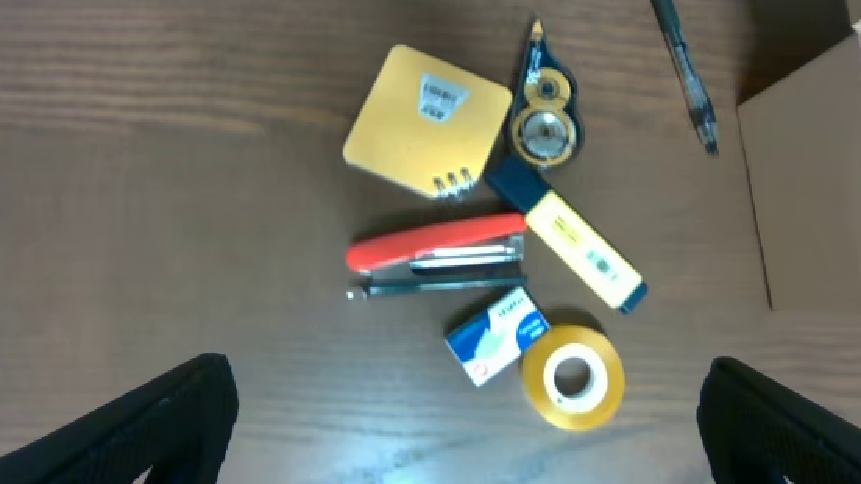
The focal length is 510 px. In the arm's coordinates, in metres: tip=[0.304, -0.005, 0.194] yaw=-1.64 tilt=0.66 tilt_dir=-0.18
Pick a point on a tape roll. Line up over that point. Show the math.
Tape roll: at (582, 411)
Spot straight below the gripper: (431, 329)
Error right in the image ≈ 0.083 m
Error up in the image ≈ -0.043 m
Image right, in the arm's axes = (cos(yaw), sin(yaw)) = (cos(-1.64), sin(-1.64)) = (-0.069, -0.998)
Image up, in the arm's axes = (-sin(yaw), cos(yaw)) = (0.998, -0.069)
Move = error right × image right + error up × image up = 0.083 × (-0.069, -0.998) + (-0.043) × (0.998, -0.069) = (-0.049, -0.080) m
New position = tip + move = (0.304, -0.005) + (-0.049, -0.080) = (0.255, -0.085) m
Length of the move = √((-0.049)² + (-0.080)²) = 0.094 m
Lined up already (within 0.02 m)? 0.094 ≥ 0.02, so no
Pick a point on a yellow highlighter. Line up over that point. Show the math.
Yellow highlighter: at (559, 225)
Spot straight below the gripper: (431, 329)
Error right in the image ≈ 0.073 m
Error up in the image ≈ 0.059 m
Image right, in the arm's axes = (cos(yaw), sin(yaw)) = (cos(-1.64), sin(-1.64)) = (-0.069, -0.998)
Image up, in the arm's axes = (-sin(yaw), cos(yaw)) = (0.998, -0.069)
Move = error right × image right + error up × image up = 0.073 × (-0.069, -0.998) + 0.059 × (0.998, -0.069) = (0.054, -0.077) m
New position = tip + move = (0.304, -0.005) + (0.054, -0.077) = (0.358, -0.082) m
Length of the move = √(0.054² + (-0.077)²) = 0.094 m
Lined up already (within 0.02 m)? 0.094 ≥ 0.02, so no
